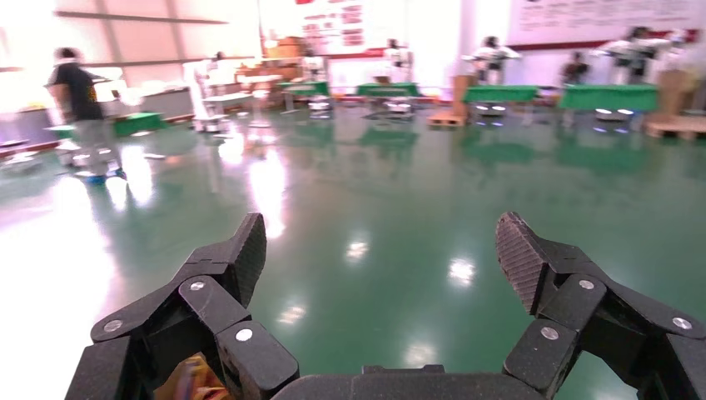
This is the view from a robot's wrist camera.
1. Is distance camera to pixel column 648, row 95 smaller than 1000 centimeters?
Yes.
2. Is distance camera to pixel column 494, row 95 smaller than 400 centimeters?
No.
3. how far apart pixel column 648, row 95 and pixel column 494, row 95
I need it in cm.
About 226.4 centimeters, straight-line.
